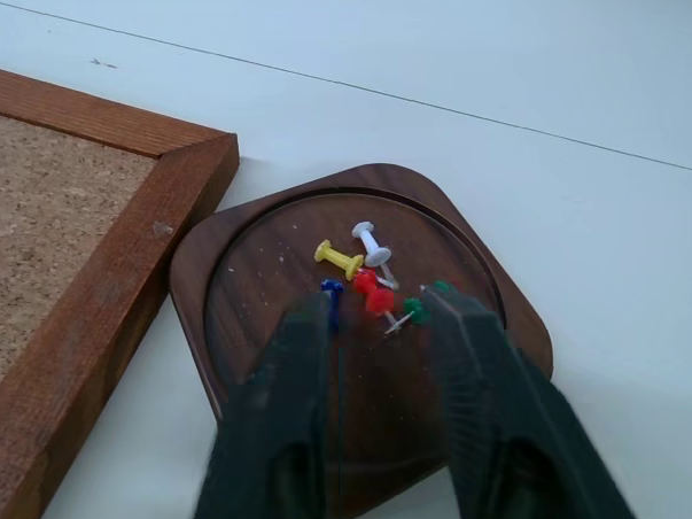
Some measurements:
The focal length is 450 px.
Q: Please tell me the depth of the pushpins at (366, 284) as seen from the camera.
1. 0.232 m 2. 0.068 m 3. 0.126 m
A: 3.
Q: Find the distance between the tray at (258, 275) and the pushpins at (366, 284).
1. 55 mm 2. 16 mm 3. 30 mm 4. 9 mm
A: 3.
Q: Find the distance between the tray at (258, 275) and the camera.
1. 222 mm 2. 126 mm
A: 2.
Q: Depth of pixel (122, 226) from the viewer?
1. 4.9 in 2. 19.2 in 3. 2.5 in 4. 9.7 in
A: 1.
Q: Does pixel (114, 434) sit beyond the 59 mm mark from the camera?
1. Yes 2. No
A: 1.
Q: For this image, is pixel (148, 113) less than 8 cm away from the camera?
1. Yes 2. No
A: 2.
